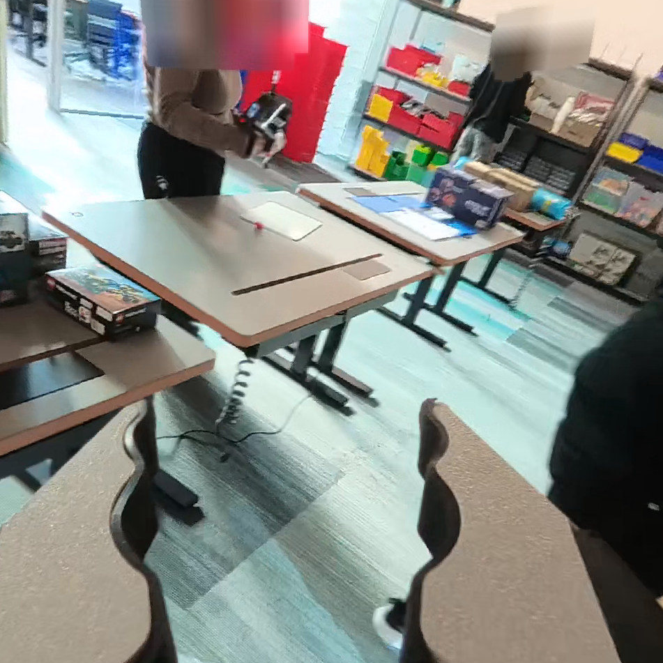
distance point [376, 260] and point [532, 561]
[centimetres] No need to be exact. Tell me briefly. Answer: A string stretched from point [376, 260] to point [532, 561] would measure 211 centimetres.
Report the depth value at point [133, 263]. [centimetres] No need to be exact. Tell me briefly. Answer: The camera is separated from point [133, 263] by 147 centimetres.
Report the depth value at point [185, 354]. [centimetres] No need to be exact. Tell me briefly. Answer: From where the picture was taken, point [185, 354] is about 121 centimetres away.
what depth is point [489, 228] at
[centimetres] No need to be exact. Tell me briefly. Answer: From the viewpoint of this photo, point [489, 228] is 313 centimetres away.
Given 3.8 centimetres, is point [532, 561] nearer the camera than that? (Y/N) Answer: N.
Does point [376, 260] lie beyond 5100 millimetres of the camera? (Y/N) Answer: N.
